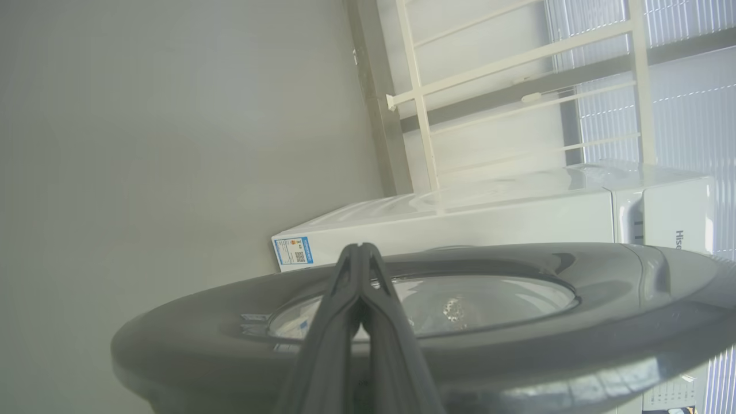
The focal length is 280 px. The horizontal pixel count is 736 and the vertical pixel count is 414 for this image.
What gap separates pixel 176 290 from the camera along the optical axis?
0.512 metres

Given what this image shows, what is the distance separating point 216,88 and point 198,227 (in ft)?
1.143

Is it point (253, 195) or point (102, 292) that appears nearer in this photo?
point (102, 292)

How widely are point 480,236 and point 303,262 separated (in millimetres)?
396

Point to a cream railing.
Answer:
(517,64)

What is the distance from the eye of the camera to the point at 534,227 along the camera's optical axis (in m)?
0.439

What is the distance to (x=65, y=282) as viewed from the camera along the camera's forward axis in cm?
37.2

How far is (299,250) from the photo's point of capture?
64.9 cm

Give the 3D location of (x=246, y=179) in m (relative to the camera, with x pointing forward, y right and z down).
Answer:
(0.707, -0.316, -0.109)

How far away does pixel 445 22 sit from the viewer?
42.64 inches

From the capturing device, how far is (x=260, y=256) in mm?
705

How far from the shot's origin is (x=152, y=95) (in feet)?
1.723

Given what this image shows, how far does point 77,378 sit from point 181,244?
0.249 meters

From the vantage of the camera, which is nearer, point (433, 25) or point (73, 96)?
point (73, 96)

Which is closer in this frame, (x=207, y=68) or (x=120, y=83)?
(x=120, y=83)

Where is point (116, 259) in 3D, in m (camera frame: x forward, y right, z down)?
(0.433, -0.412, 0.061)

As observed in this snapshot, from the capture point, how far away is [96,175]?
428 millimetres

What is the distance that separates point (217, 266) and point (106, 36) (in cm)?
47.2
